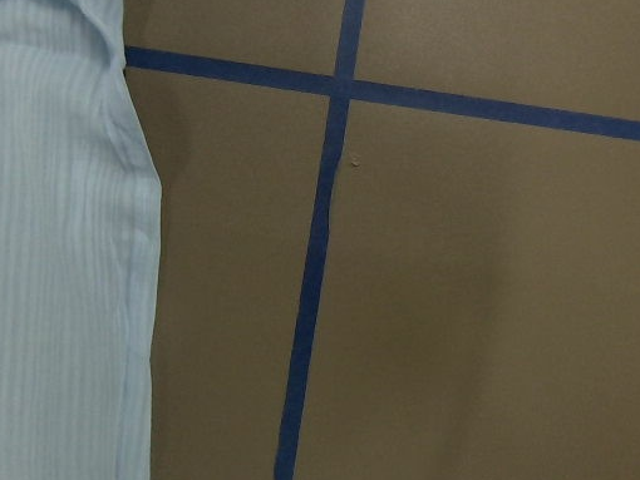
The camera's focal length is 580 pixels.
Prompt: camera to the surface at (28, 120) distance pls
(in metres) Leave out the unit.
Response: 0.283

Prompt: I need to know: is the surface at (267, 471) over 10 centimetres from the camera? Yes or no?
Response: yes

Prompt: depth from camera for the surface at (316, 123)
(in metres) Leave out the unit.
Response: 0.289

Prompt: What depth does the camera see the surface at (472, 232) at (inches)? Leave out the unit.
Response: 11.3

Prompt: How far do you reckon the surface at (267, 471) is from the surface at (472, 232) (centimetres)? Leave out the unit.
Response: 15.4

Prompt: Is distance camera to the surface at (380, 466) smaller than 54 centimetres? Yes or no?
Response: yes

